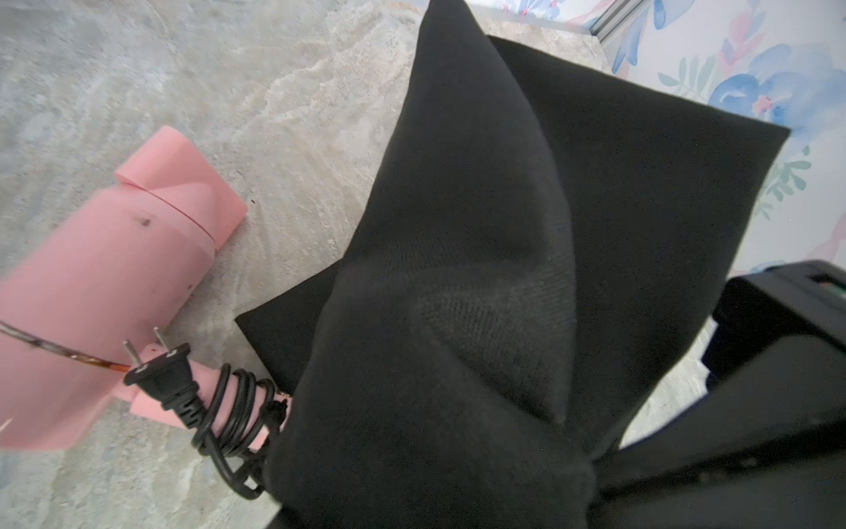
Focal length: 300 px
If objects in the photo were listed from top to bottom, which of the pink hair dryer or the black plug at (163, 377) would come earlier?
the pink hair dryer

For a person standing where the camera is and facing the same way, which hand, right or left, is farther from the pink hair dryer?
right

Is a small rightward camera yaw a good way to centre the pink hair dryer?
no

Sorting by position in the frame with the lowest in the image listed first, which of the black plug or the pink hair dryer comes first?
the black plug

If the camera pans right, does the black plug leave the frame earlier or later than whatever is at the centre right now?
earlier

